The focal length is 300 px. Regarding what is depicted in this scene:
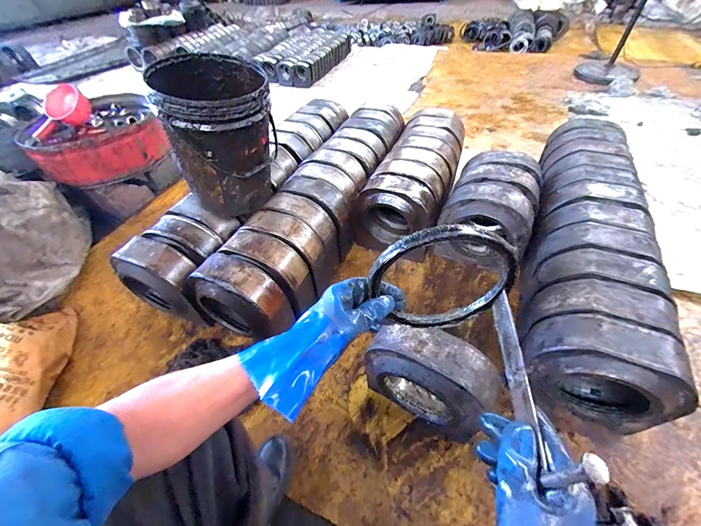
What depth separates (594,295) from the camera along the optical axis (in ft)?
2.239

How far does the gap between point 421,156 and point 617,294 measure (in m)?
0.750

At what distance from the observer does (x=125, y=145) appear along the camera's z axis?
120.3 centimetres

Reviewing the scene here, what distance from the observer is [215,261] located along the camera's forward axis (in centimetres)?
83.1

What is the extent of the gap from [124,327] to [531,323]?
1.248 metres

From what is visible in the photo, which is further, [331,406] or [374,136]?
[374,136]

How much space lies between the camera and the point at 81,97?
48.25 inches

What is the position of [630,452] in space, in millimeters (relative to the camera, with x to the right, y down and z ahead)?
(684, 461, 735)

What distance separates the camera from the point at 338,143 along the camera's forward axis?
1.243m

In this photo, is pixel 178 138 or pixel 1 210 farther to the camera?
pixel 1 210

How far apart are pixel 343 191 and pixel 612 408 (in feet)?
3.117

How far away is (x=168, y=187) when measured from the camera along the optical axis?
150.7cm

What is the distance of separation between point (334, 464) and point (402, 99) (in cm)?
218.2

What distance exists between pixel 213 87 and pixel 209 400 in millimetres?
875

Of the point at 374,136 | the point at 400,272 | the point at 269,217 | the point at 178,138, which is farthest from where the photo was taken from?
the point at 374,136

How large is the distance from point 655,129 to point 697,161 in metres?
0.294

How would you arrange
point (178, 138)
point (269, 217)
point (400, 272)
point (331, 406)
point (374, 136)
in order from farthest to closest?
point (374, 136) → point (400, 272) → point (269, 217) → point (331, 406) → point (178, 138)

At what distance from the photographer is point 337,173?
3.677 feet

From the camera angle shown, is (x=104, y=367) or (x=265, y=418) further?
(x=104, y=367)

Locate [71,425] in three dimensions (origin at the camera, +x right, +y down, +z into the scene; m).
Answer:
(-0.265, 0.154, 0.286)

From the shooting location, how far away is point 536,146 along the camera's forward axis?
161.9 centimetres

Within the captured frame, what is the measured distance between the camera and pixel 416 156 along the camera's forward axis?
115.6 centimetres

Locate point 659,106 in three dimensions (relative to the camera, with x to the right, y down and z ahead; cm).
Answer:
(184.1, -93.1, 179.3)
